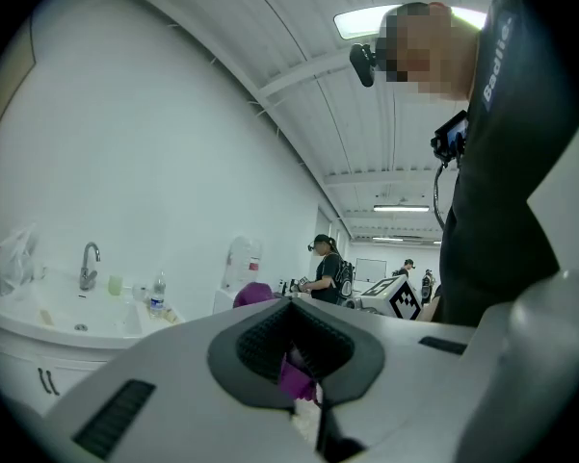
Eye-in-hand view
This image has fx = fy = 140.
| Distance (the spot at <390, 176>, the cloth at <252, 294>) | 277.6 cm |
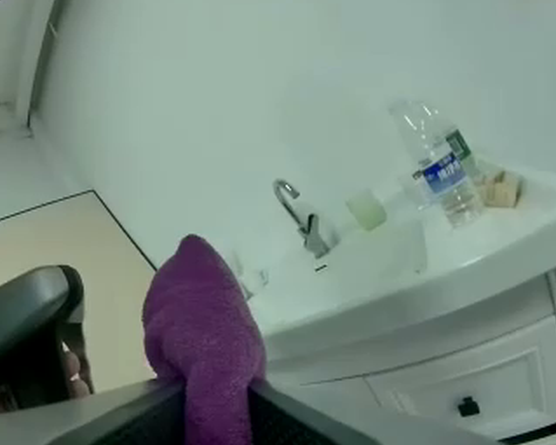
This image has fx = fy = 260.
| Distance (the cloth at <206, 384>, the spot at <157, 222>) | 122.9 cm |
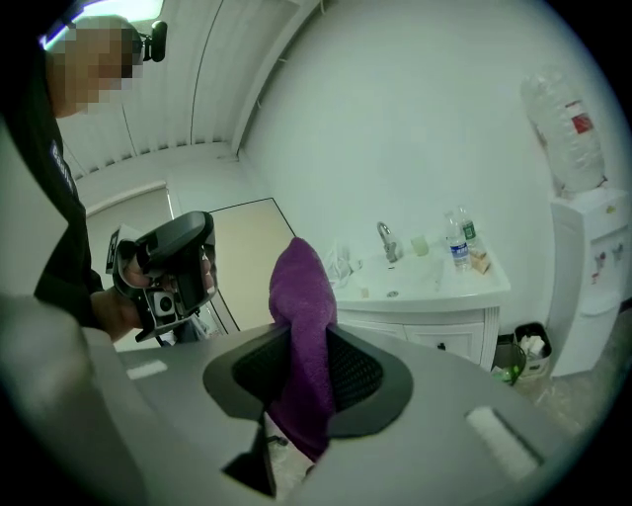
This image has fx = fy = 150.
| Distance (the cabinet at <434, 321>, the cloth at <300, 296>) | 57.4 cm |
